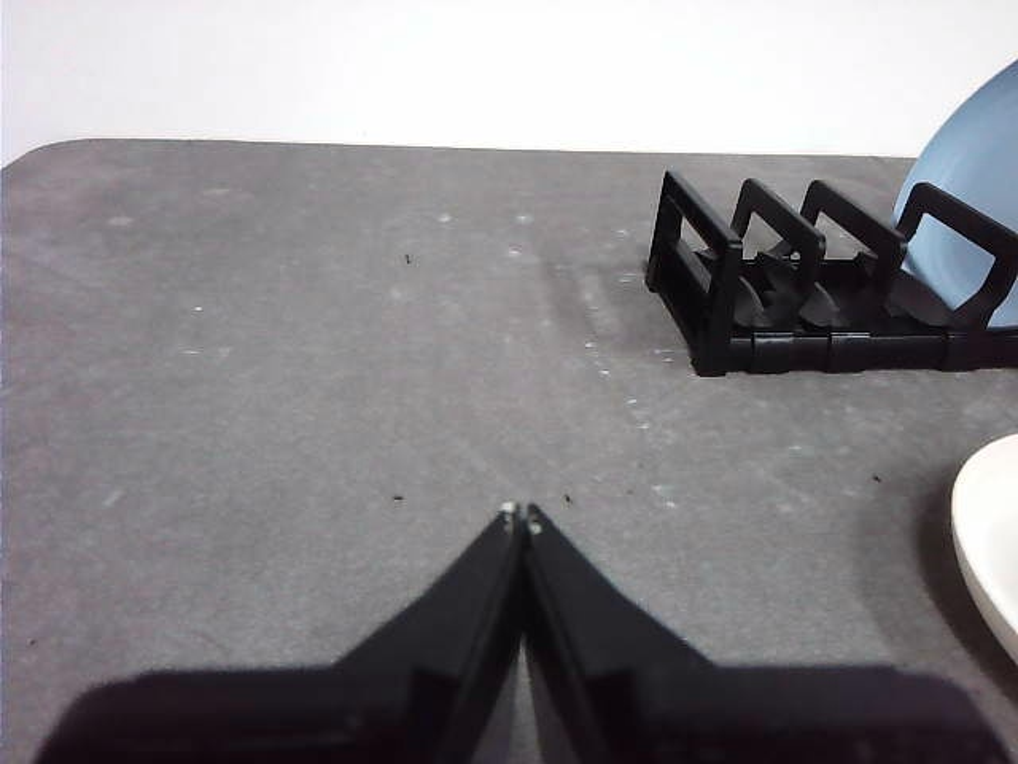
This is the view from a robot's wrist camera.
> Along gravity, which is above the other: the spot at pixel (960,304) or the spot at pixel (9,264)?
the spot at pixel (960,304)
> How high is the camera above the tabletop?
21cm
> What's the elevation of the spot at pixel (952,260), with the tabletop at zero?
4cm
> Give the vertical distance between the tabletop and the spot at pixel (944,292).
3cm
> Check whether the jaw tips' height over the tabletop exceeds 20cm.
no
